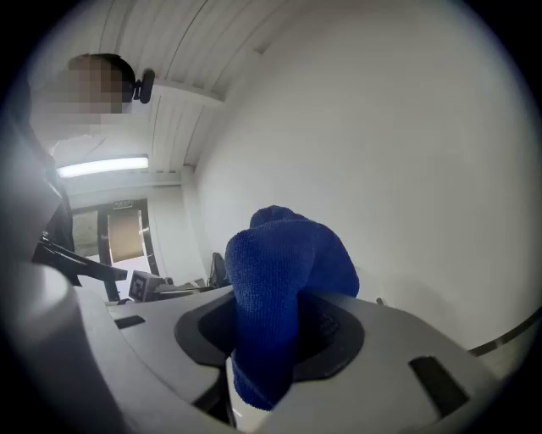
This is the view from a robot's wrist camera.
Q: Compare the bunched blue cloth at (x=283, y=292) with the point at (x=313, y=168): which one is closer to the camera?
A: The bunched blue cloth at (x=283, y=292)
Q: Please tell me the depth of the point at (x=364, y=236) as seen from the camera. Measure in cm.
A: 38.8cm
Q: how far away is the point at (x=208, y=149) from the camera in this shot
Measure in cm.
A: 135.0cm
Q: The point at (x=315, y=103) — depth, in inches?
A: 18.1in
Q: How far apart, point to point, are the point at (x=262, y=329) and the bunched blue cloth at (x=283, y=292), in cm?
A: 2.7cm
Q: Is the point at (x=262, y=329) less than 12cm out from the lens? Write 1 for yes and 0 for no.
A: 1
